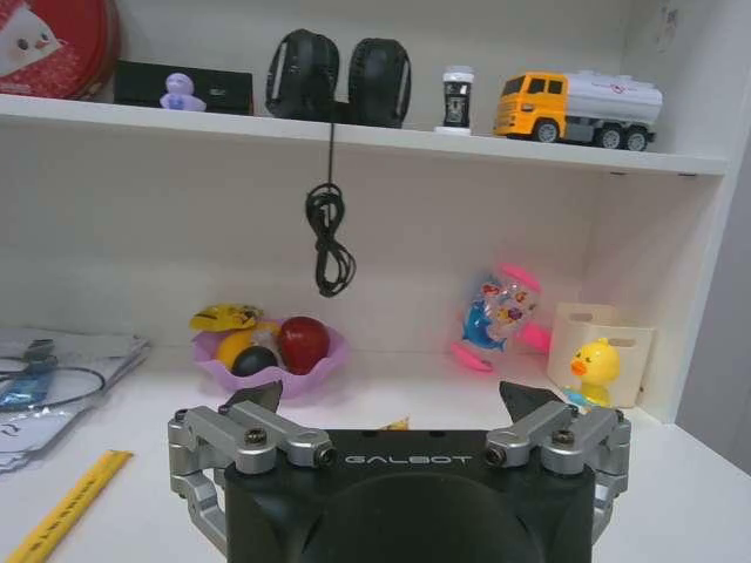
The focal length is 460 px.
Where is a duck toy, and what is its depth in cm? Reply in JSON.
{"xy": [597, 371], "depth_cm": 53.8}
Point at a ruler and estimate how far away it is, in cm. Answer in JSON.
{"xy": [69, 508], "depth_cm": 38.0}
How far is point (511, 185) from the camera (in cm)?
74.6
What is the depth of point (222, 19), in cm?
63.7
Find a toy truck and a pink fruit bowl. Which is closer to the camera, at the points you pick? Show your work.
Toy truck: at (577, 108), depth ≈ 56.2 cm
Pink fruit bowl: at (271, 347), depth ≈ 65.1 cm
Depths: 56.2 < 65.1
Closer to the camera: toy truck
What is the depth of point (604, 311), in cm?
72.0
